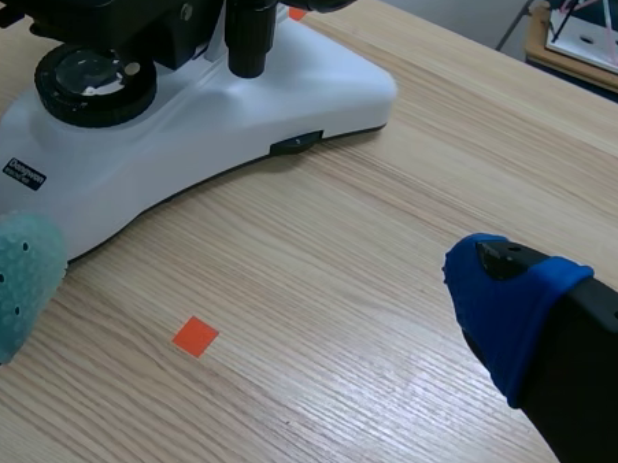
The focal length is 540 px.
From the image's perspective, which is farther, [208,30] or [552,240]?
[552,240]

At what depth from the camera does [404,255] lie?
362mm

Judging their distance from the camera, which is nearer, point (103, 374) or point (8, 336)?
point (8, 336)

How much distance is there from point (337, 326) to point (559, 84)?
335 millimetres

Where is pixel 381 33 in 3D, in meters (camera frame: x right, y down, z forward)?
(0.067, -0.184, 0.501)

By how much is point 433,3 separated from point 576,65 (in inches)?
17.03

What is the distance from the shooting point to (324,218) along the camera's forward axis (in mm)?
369

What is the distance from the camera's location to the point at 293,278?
0.34 meters

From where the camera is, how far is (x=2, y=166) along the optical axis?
28.6 cm

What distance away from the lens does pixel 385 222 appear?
0.38m

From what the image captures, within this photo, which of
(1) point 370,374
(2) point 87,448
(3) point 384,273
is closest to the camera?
(2) point 87,448

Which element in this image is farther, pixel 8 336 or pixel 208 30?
pixel 208 30

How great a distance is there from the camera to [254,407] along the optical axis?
289 millimetres

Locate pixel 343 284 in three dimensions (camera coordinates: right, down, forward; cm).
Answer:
(2.2, 3.4, 34.2)

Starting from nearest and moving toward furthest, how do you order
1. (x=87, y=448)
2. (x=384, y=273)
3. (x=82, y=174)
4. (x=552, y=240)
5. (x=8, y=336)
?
(x=8, y=336), (x=87, y=448), (x=82, y=174), (x=384, y=273), (x=552, y=240)

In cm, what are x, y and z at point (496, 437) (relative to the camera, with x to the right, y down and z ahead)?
(10.5, 11.6, 30.0)

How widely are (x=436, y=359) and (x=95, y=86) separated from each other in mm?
249

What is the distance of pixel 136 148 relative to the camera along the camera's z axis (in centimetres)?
29.5

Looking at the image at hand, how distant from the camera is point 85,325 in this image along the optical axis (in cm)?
30.0

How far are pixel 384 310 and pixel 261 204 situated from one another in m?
0.11

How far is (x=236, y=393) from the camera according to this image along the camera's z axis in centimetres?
29.1

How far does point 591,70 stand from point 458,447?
1047 mm

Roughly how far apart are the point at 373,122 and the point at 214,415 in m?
0.24
